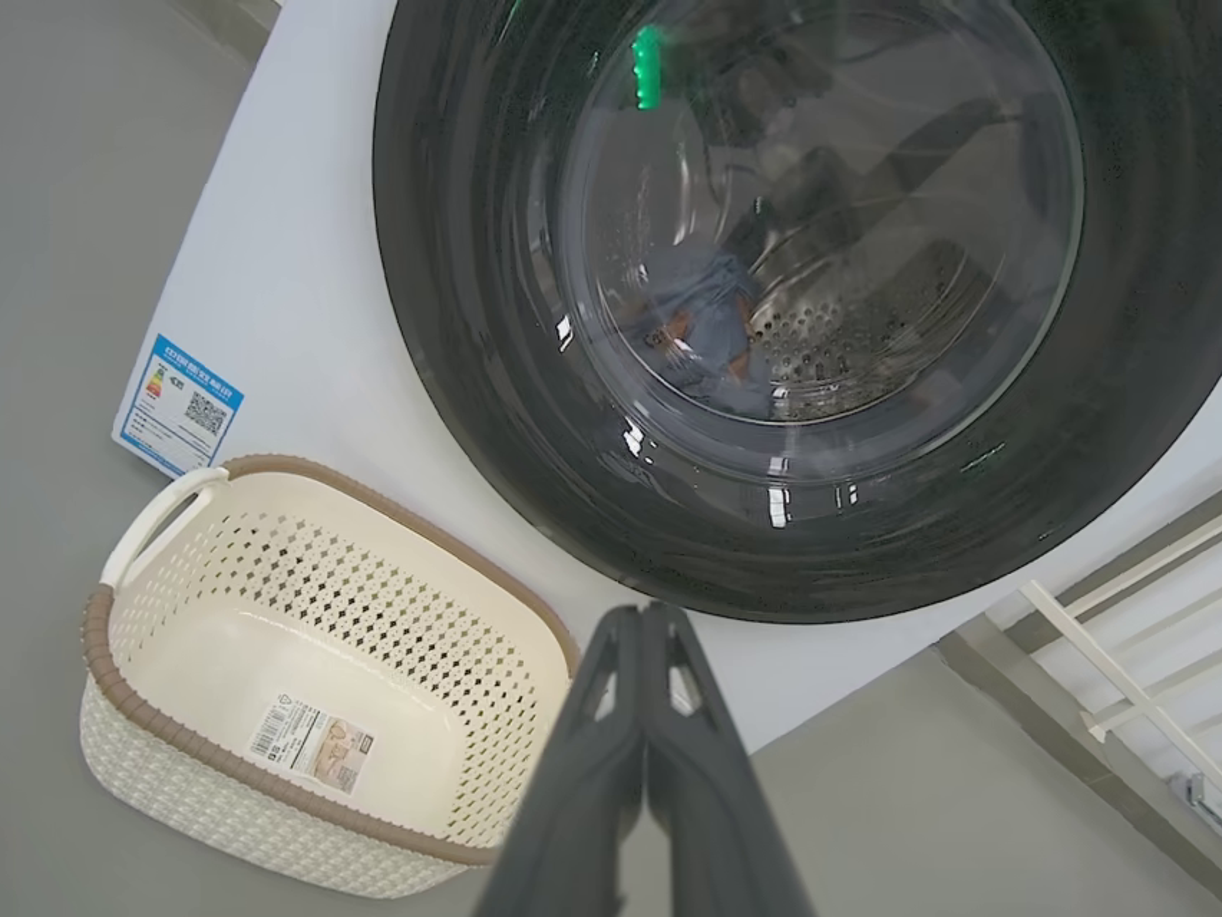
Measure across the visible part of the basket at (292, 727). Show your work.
Physical size ~ 23.3 cm
Endpoints: (234, 854), (394, 505)
Size in pixels = sqrt((394 - 234)**2 + (854 - 505)**2) = 384 px
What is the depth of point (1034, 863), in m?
1.15
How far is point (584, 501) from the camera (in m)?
0.45
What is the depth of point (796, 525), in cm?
45.7
